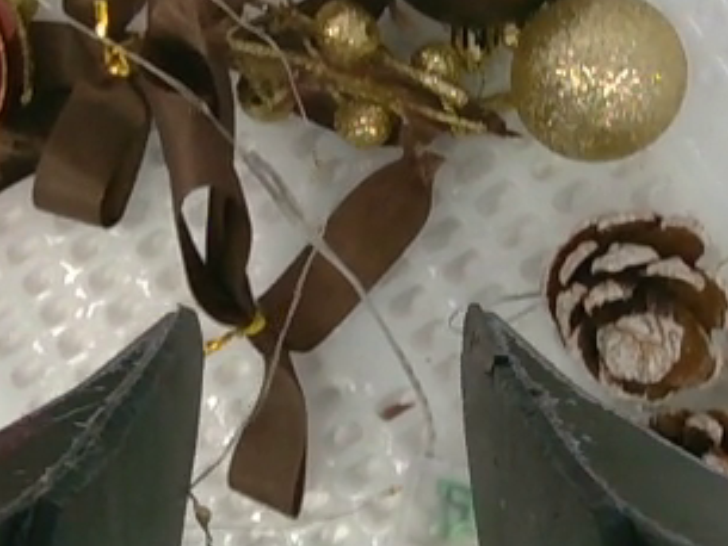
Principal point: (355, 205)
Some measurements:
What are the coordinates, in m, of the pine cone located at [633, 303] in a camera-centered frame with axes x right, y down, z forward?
0.056, 0.020, 0.188
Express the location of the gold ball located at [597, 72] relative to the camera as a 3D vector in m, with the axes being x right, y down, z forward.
0.051, -0.028, 0.195
